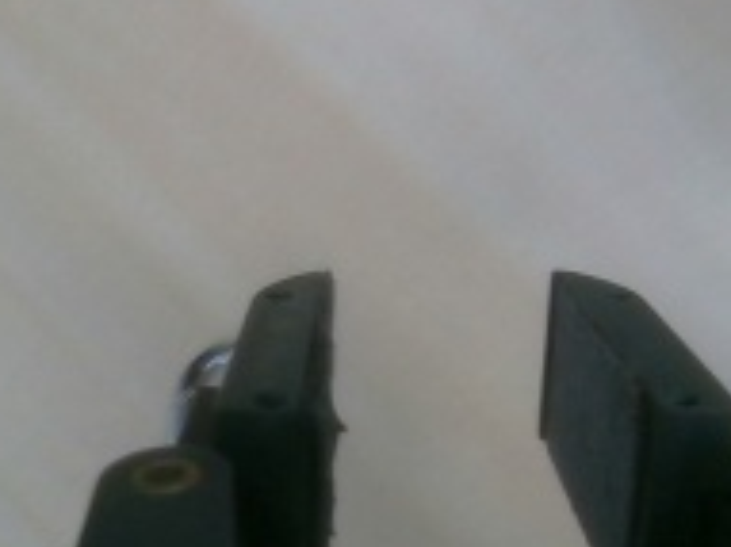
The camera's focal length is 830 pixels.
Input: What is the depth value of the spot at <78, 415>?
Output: The spot at <78, 415> sits about 19.7 cm away.
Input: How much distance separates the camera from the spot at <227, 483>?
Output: About 6.8 cm.
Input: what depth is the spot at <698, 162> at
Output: About 18.7 cm from the camera.
